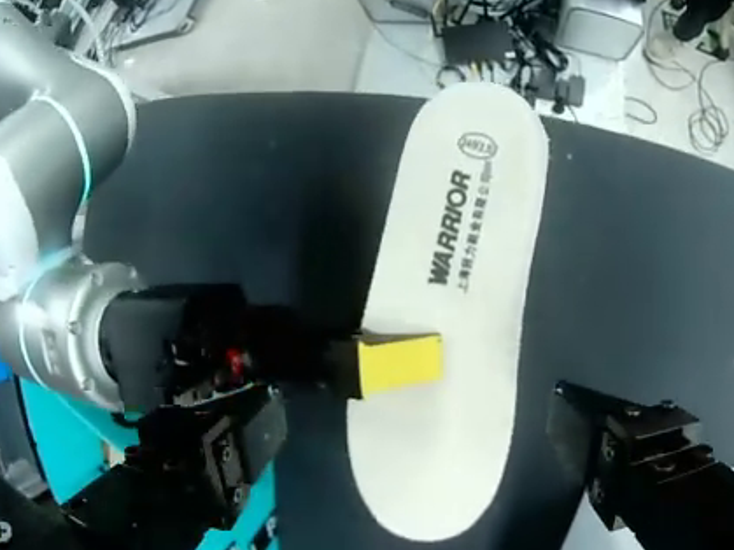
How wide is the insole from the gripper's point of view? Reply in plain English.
7.0 cm or so.

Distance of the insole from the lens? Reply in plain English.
Somewhere near 16.4 cm.

